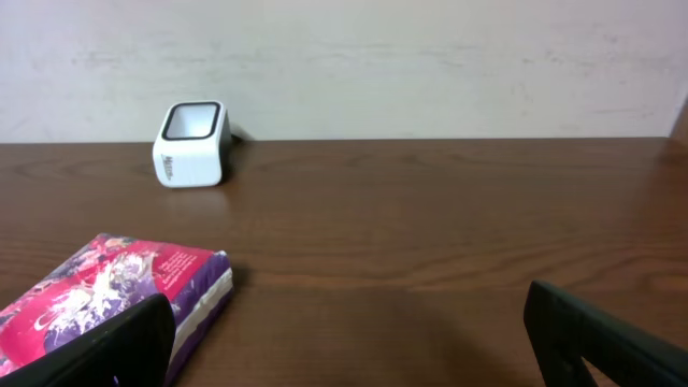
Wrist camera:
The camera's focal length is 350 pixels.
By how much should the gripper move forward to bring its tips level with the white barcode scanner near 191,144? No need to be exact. 37cm
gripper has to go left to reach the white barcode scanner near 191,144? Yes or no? yes
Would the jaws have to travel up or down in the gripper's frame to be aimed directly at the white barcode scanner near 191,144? down
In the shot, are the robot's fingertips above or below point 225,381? above
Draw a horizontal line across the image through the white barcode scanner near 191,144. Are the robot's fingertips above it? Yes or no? no
